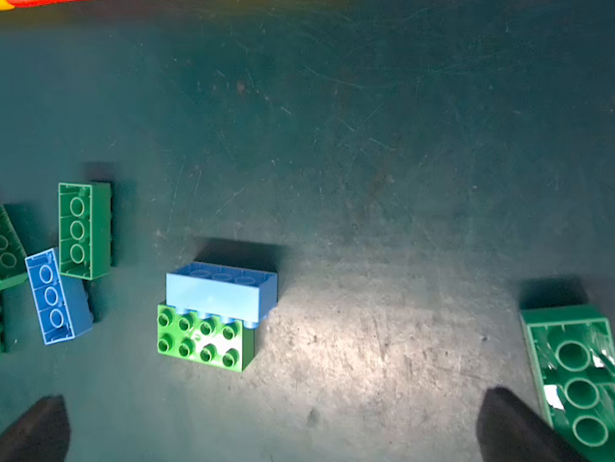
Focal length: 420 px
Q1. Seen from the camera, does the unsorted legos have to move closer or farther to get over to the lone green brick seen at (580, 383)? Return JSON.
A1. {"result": "closer"}

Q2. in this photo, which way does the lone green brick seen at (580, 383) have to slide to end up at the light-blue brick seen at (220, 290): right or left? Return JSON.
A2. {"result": "left"}

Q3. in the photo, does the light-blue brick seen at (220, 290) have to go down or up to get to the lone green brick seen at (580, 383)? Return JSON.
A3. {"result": "down"}

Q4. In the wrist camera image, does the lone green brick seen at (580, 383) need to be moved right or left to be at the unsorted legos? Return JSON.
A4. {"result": "left"}

